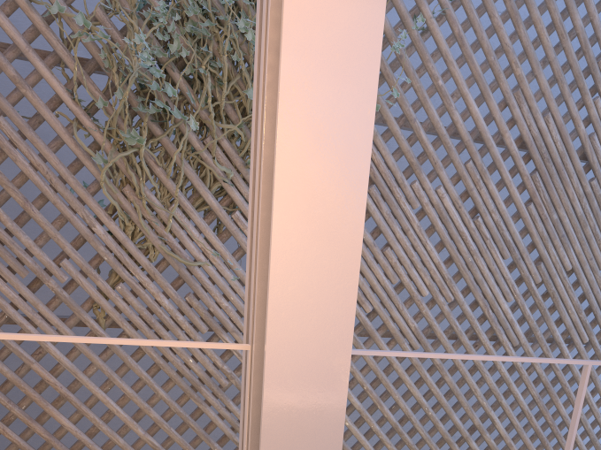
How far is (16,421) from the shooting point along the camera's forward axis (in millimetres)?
3921

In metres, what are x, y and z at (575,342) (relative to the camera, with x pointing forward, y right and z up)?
(3.51, 1.30, -0.50)

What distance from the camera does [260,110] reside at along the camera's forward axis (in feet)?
4.29

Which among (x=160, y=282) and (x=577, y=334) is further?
(x=577, y=334)

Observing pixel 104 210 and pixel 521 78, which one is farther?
pixel 521 78

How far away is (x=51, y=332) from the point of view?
2.59m

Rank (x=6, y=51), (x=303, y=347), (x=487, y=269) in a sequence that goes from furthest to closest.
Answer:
(x=487, y=269) → (x=6, y=51) → (x=303, y=347)

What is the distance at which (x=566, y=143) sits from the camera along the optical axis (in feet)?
11.1

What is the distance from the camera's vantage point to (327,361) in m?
1.24

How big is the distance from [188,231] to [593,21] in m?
1.89

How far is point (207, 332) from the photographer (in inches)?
166

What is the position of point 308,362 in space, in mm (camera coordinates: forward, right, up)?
(1233, 10, -209)

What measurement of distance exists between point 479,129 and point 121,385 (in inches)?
67.2

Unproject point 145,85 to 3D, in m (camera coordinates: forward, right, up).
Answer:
(2.78, -0.49, 0.40)

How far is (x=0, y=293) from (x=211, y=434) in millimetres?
1288

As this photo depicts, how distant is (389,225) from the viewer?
309cm

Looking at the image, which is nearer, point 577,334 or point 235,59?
point 235,59

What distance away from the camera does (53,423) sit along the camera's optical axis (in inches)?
156

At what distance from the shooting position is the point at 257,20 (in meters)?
1.36

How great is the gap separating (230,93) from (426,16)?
79 centimetres

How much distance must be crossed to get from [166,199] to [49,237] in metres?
0.41

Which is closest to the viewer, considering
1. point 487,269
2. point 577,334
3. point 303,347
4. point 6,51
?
point 303,347

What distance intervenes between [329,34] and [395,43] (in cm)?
185
